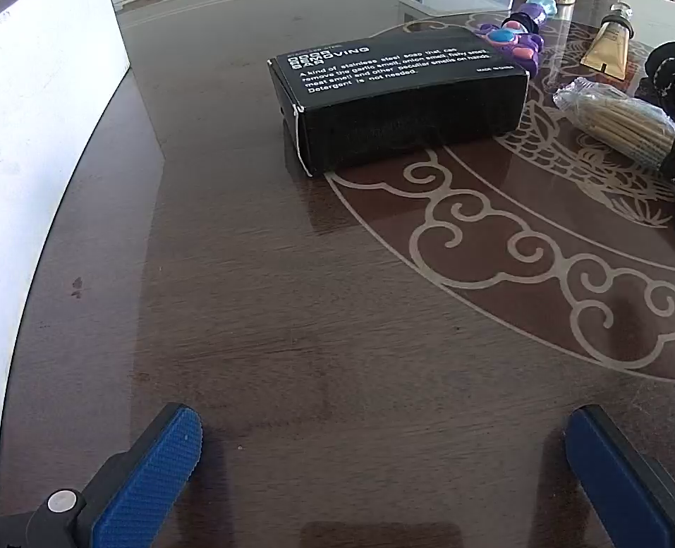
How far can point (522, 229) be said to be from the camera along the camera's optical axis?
0.493ft

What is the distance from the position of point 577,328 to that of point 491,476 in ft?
0.186

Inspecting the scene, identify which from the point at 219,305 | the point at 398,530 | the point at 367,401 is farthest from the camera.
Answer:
the point at 219,305

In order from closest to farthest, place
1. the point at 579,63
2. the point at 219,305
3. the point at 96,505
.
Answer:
the point at 96,505, the point at 219,305, the point at 579,63

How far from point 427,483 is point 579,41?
13.08 inches

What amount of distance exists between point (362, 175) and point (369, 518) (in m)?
0.127

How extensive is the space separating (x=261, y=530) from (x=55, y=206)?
0.579ft

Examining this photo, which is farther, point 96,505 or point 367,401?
point 367,401

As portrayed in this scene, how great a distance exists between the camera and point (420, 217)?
0.158 metres

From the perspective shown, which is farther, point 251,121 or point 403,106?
point 251,121

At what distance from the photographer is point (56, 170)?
0.600ft

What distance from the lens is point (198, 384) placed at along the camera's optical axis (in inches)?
4.89

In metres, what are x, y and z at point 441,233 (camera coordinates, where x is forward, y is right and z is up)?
(0.152, 0.037, 0.014)

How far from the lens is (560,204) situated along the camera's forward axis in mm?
157

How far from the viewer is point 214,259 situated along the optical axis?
15.3 centimetres

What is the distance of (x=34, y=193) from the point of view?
16.2 centimetres

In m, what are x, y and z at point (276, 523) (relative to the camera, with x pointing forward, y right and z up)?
(0.098, -0.017, -0.064)

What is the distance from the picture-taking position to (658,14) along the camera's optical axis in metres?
0.350

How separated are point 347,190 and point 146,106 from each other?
15.5cm

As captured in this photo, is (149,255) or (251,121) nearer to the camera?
(149,255)

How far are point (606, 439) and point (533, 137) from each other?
0.497 feet

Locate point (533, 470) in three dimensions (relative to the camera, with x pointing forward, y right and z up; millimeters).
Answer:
(99, 52, -53)

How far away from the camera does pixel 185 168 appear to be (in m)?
0.189
